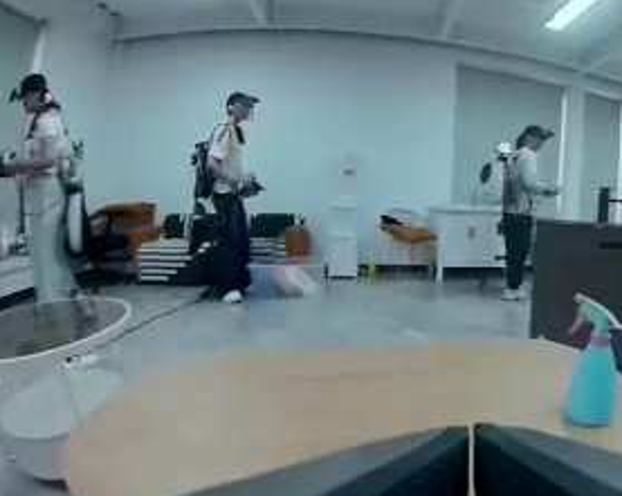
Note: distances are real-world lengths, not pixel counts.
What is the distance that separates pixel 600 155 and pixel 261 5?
4.31 meters

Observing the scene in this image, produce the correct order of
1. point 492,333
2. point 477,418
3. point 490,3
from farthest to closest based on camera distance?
1. point 490,3
2. point 492,333
3. point 477,418

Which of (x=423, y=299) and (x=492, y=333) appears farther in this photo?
(x=423, y=299)

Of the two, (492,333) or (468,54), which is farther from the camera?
(468,54)

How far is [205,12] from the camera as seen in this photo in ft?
11.84

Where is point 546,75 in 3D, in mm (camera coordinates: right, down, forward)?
(2656, -2248, 3226)

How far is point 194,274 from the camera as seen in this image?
3394 millimetres

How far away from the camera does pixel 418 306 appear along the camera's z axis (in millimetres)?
2446

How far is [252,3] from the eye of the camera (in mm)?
3074

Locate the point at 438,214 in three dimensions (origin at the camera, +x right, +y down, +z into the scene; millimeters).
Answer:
(1219, -346, 3182)

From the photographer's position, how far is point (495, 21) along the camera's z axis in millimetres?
2882

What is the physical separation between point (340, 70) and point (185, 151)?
1868 millimetres

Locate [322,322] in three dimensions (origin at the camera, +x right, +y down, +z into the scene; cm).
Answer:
(6.0, 48.5, 229.3)

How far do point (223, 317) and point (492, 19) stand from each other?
3.75 metres

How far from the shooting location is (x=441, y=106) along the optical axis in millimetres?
3486

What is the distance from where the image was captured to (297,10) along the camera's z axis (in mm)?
3423

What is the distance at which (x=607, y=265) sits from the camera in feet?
2.81

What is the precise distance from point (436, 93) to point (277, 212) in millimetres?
2185

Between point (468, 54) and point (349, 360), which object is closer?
point (349, 360)

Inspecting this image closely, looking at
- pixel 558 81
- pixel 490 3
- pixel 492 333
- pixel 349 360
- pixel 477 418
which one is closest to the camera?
pixel 477 418

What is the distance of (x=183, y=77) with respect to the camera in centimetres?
384.1

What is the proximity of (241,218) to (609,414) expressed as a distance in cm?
272.1

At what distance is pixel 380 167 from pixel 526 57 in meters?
2.29
